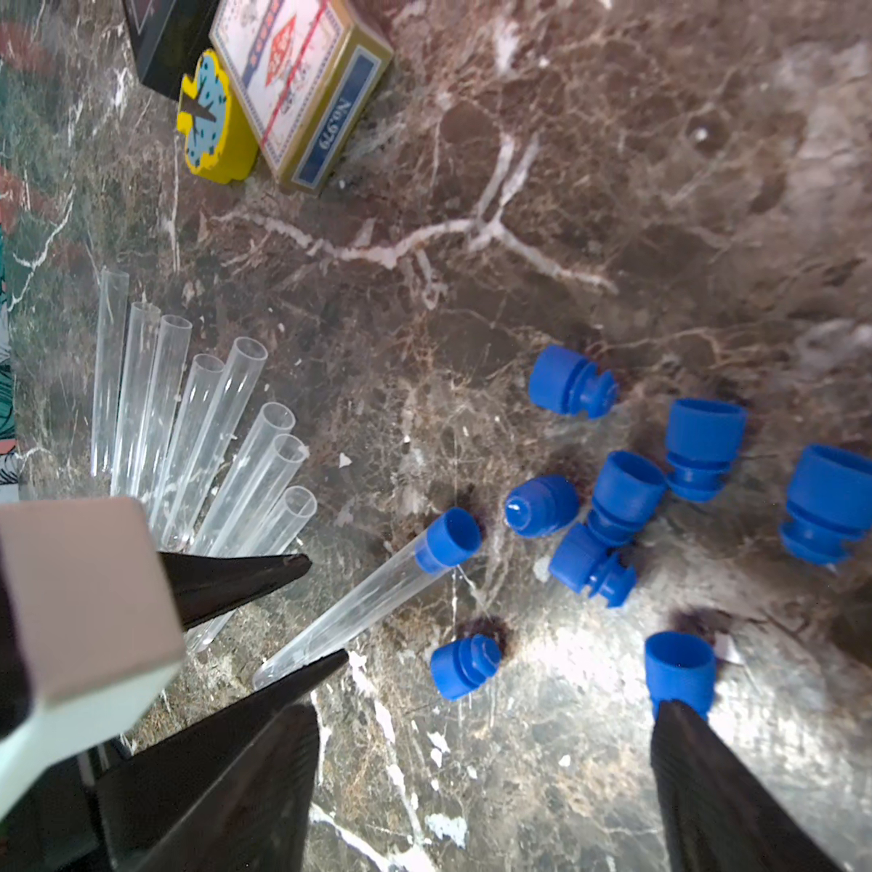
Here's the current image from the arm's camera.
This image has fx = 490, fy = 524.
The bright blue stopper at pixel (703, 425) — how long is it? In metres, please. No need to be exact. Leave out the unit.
0.02
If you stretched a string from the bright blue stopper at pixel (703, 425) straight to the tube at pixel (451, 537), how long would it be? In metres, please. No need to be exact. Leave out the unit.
0.08
